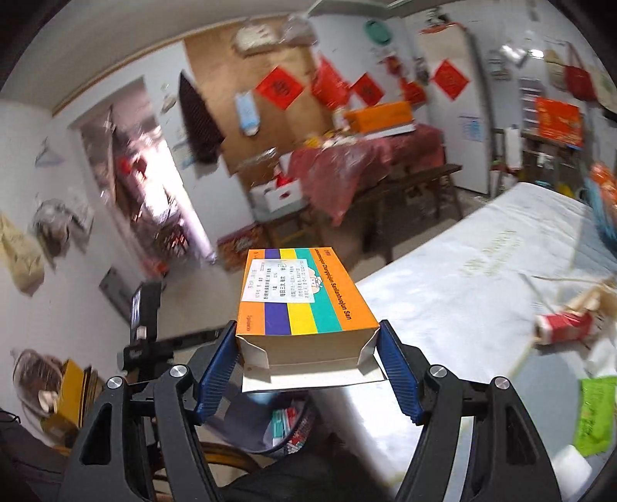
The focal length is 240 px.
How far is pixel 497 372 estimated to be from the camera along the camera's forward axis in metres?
0.163

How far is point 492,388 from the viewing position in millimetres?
58

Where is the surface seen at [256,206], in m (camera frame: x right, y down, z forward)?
(-0.433, -0.459, 1.826)

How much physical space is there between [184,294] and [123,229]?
3.034 feet

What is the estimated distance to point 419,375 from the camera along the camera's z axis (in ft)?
0.235

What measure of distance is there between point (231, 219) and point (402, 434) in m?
2.047

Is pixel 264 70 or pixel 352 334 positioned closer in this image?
pixel 352 334

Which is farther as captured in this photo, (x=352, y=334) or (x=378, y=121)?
(x=378, y=121)

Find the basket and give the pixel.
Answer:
[292, 424]

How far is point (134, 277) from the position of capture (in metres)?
1.869

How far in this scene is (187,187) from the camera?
1.699 metres

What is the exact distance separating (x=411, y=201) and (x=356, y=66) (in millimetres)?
1548

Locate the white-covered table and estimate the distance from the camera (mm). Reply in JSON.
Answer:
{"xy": [462, 293], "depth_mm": 264}

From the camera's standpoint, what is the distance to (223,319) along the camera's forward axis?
151.3 cm

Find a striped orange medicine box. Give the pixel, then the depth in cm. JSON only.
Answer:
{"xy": [304, 304], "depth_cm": 12.0}

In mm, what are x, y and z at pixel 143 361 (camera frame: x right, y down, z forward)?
(-201, 117, 216)

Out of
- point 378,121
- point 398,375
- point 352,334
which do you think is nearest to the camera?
point 398,375

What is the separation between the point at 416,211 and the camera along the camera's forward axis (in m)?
1.972

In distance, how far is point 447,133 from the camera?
1867mm

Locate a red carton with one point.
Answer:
[563, 326]

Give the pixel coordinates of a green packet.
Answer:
(594, 409)

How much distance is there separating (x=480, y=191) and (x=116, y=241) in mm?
3606
